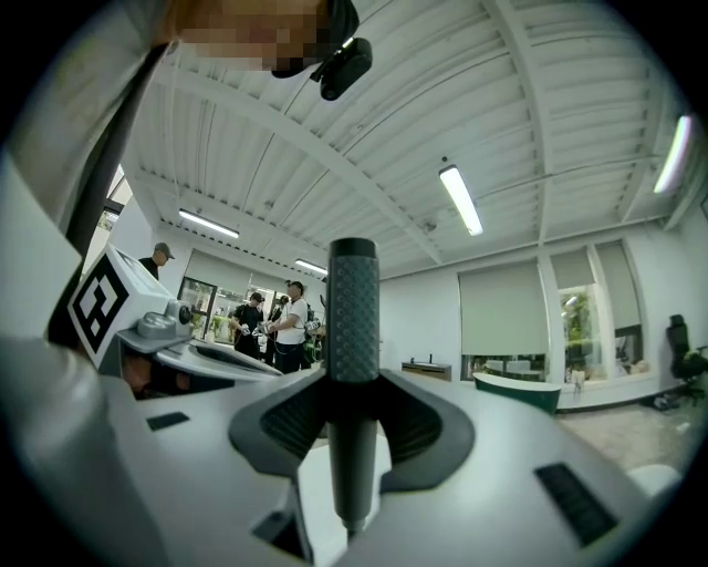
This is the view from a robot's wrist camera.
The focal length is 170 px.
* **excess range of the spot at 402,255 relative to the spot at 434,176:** 1.84 m
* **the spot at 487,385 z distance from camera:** 1.64 m
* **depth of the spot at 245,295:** 4.01 m
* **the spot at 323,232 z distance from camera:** 2.93 m
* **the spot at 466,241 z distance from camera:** 2.66 m
